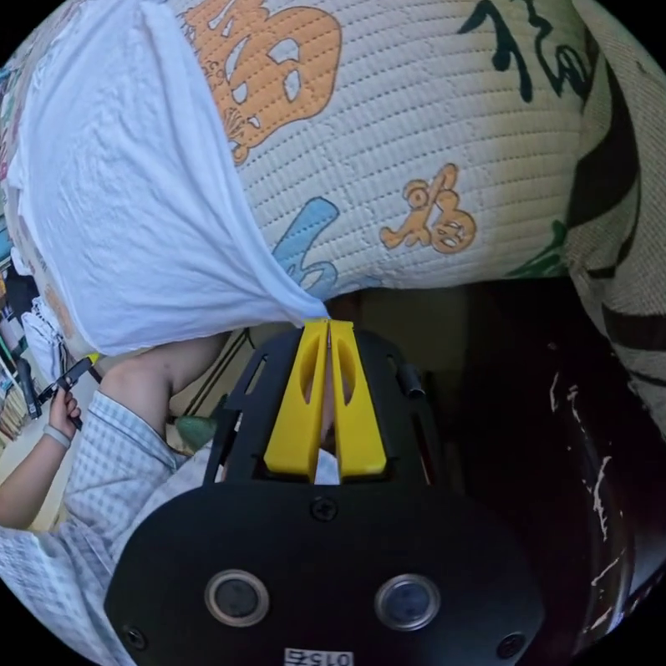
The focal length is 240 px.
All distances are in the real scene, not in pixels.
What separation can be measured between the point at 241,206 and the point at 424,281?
0.17m

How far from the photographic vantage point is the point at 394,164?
0.13 m

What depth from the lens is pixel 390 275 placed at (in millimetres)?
195

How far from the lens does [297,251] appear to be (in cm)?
18.6

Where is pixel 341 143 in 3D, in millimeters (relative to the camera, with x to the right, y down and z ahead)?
(6, -129, 130)

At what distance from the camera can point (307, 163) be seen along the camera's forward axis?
5.57 inches

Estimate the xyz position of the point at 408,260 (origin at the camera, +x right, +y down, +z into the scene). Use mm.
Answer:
(61, -58, 179)

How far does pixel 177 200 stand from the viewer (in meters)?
0.17

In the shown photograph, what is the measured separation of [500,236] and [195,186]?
0.26m

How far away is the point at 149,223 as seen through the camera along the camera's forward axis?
0.19m

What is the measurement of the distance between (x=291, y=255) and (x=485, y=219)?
0.16 m

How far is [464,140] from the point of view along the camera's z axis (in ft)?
0.36

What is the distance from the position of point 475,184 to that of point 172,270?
11.84 inches

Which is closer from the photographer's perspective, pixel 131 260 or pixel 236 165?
pixel 236 165

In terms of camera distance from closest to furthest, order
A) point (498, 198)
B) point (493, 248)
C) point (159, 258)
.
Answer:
1. point (498, 198)
2. point (493, 248)
3. point (159, 258)

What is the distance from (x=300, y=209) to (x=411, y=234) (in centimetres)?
8.6

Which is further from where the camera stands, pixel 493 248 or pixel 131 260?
pixel 131 260

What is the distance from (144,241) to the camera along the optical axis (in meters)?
0.21

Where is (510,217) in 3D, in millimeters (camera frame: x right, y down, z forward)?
(138, -88, 138)

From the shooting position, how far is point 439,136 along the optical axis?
113mm

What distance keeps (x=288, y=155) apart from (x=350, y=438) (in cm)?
17.9

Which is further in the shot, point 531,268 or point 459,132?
point 531,268

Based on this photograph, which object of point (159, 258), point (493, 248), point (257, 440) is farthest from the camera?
point (159, 258)
